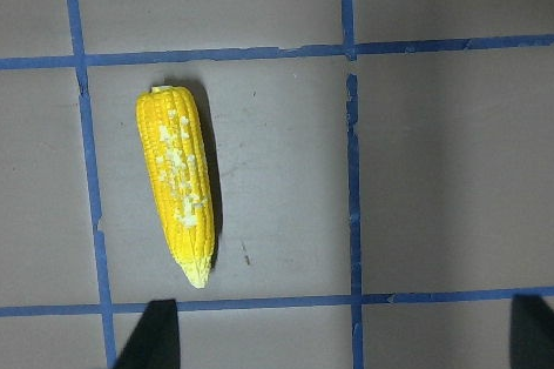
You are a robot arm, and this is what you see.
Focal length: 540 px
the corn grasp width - 5 centimetres
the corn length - 19 centimetres
